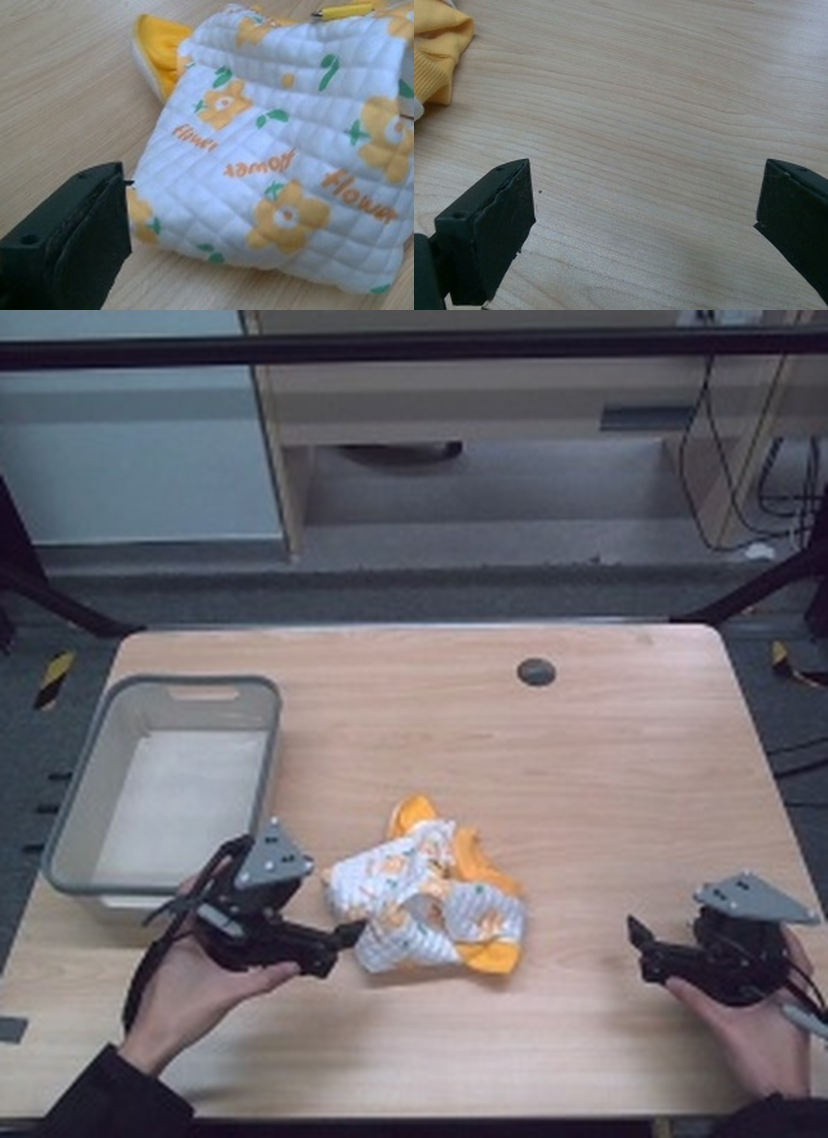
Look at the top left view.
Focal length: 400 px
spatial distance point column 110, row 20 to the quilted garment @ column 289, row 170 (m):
0.190
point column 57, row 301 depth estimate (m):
0.067
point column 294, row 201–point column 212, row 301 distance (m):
0.066
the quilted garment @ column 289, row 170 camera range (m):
0.152
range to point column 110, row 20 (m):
0.281
